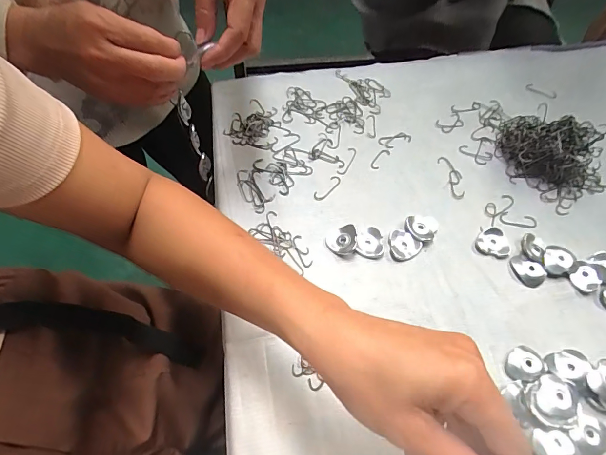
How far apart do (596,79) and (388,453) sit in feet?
1.976

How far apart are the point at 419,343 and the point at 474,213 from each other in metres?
0.298

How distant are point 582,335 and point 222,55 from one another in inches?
17.01

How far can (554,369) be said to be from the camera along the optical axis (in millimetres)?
350

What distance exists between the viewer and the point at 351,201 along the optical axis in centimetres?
44.4

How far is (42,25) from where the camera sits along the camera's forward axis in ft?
0.988

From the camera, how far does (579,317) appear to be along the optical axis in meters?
0.384

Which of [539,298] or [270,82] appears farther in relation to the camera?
[270,82]

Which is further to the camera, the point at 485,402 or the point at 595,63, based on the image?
the point at 595,63

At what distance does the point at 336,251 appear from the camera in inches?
16.23

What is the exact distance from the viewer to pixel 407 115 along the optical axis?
52.4 centimetres

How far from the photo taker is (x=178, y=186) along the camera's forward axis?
1.018 feet

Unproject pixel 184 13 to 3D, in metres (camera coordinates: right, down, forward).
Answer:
(-0.186, -0.335, 0.593)

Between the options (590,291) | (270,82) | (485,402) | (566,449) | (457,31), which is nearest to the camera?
(485,402)

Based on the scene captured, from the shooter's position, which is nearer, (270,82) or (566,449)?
(566,449)

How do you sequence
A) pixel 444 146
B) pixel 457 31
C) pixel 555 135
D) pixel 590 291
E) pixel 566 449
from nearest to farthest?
pixel 566 449 → pixel 590 291 → pixel 555 135 → pixel 444 146 → pixel 457 31

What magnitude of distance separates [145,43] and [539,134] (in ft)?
1.416

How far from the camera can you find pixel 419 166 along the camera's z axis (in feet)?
1.570

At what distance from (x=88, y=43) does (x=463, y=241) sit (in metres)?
0.402

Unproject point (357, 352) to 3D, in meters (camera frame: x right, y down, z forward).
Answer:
(0.028, 0.063, 0.191)

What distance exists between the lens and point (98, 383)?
378mm

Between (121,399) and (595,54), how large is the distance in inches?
31.24

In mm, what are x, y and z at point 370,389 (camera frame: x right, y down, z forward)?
(33, 80, 187)
